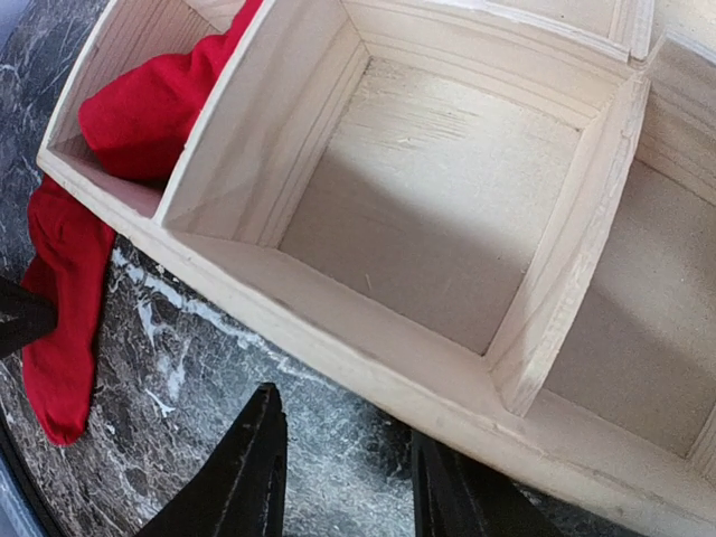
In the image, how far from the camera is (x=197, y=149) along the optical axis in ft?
0.238

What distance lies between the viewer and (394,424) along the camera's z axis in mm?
109

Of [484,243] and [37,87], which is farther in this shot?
[37,87]

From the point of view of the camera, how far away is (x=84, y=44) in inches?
7.41

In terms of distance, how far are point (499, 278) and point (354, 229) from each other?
0.044 metres

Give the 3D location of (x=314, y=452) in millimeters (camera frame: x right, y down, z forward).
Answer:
(-11, 60, 117)

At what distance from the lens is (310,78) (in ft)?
0.305

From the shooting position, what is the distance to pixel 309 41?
0.085 meters

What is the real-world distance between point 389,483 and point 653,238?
0.354 feet

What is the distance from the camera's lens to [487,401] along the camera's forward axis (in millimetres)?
62

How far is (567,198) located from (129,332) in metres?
0.170

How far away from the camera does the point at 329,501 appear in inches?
4.49

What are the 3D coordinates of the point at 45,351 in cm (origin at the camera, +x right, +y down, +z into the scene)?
(-17.4, 4.8, 17.1)

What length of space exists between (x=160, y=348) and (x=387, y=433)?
9.6 centimetres

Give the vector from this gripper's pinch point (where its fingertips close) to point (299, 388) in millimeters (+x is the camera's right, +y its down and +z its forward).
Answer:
(-17, 9, 39)

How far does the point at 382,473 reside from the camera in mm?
109

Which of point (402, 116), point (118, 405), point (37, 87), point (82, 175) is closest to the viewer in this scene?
point (82, 175)

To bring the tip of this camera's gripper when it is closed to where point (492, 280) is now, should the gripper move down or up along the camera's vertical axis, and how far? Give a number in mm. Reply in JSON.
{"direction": "up", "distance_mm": 27}

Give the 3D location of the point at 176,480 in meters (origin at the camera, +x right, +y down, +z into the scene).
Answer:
(-0.074, 0.091, 0.137)

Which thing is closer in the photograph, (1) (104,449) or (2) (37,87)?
(1) (104,449)

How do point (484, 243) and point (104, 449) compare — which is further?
point (104, 449)

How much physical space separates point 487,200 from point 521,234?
0.013 metres

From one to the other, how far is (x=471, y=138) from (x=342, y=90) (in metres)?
0.042

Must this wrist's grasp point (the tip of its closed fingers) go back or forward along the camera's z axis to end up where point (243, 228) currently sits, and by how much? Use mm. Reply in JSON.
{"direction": "forward", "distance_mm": 19}

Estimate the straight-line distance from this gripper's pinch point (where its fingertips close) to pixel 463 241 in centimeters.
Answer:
5.3

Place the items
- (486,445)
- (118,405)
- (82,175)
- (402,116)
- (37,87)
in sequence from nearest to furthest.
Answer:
(486,445)
(82,175)
(402,116)
(118,405)
(37,87)

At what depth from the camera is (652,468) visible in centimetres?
6.0
